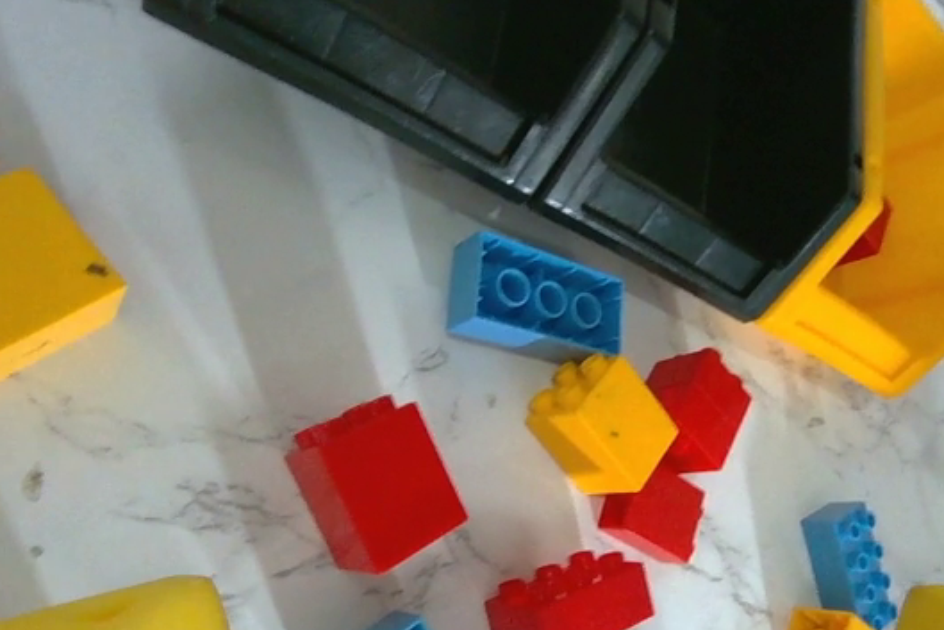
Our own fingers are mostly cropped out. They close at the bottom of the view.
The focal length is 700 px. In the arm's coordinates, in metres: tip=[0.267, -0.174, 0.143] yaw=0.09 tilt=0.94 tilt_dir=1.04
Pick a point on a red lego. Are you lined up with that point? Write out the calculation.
Red lego: at (571, 605)
Spot straight below the gripper: (268, 573)
Gap right in the picture ~ 0.085 m
Gap up in the picture ~ -0.010 m
Picture right, in the arm's axes = (cos(yaw), sin(yaw)) = (cos(0.09), sin(0.09)) = (0.996, 0.090)
Picture up, in the arm's axes = (-sin(yaw), cos(yaw)) = (-0.090, 0.996)
Move = gap right * picture right + gap up * picture up = 0.085 * (0.996, 0.090) + (-0.010) * (-0.090, 0.996) = (0.086, -0.002) m
Target = tip + move = (0.267, -0.174) + (0.086, -0.002) = (0.353, -0.176) m
Distance to move = sqrt(0.086**2 + (-0.002)**2) = 0.086 m
Lined up (within 0.02 m)? 0.086 >= 0.02, so no
